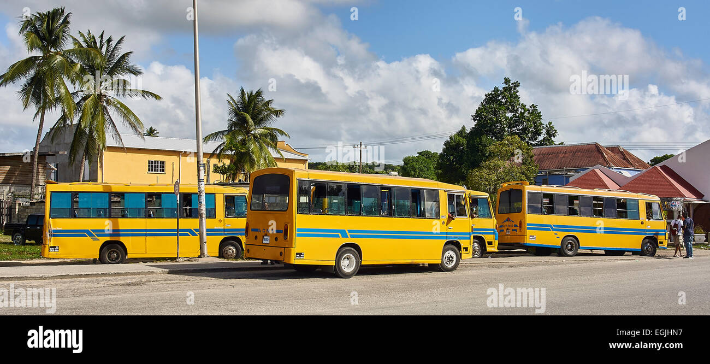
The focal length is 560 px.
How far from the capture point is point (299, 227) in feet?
43.1

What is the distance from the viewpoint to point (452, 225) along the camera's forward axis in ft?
52.6

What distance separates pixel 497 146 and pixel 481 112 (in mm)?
21358

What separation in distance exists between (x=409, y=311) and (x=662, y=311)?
13.8 feet

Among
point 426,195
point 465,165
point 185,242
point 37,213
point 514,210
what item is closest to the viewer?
point 426,195

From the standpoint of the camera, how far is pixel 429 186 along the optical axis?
1569cm

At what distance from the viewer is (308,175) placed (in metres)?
13.5

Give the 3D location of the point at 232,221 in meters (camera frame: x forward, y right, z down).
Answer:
(19.30, -4.18, 1.34)

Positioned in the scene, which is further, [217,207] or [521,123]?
[521,123]

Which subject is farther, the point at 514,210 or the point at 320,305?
the point at 514,210

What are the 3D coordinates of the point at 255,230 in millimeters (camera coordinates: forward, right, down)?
(14039, -2482, 1217)

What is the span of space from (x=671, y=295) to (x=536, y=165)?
3883cm

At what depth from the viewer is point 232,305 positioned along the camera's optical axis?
30.6 feet

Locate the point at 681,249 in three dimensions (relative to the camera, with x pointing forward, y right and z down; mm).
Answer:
(30953, 17946, 3703)

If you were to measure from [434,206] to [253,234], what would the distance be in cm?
507

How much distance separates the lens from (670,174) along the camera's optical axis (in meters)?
44.7

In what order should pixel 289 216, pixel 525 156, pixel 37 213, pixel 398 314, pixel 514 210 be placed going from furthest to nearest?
1. pixel 525 156
2. pixel 37 213
3. pixel 514 210
4. pixel 289 216
5. pixel 398 314

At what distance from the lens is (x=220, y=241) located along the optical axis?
1905 cm

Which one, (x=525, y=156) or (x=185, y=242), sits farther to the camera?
(x=525, y=156)

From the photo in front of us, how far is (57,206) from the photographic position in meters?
17.0

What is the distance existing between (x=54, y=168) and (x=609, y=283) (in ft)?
125

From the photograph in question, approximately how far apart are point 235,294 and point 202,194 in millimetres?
7790

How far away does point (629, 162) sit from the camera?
58312mm
